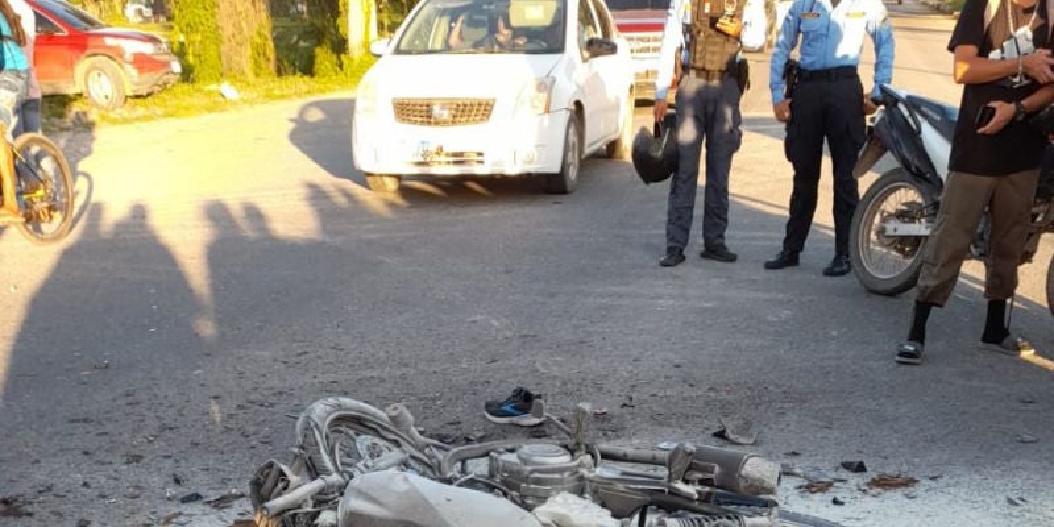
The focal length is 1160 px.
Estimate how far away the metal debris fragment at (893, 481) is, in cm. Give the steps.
Opposite edges: (868, 481), (918, 481)
Real span ≈ 19.0 cm
Apparent span = 918 - 868 = 50 px
Distance = focal length · real span / apparent span = 1160 · 19.0 / 50 = 440.8 cm
